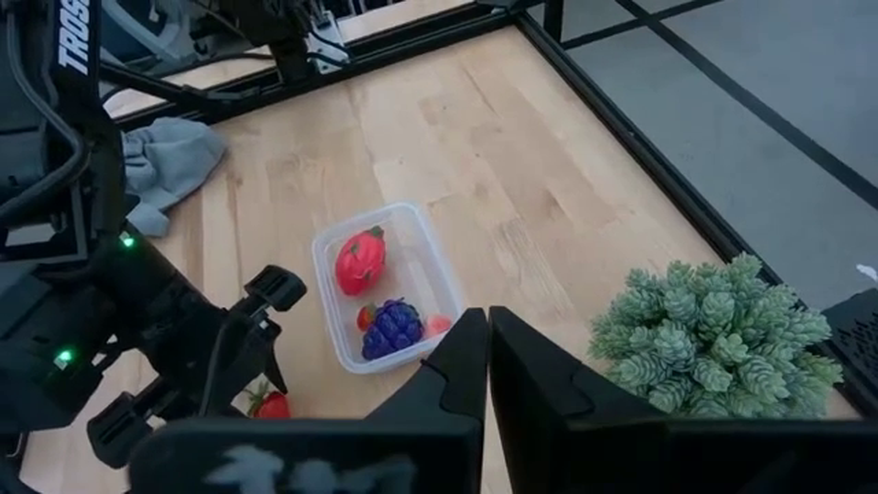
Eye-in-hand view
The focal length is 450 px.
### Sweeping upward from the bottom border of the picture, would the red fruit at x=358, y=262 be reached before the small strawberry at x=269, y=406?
No.

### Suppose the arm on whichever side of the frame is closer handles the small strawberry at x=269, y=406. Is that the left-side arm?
Yes.

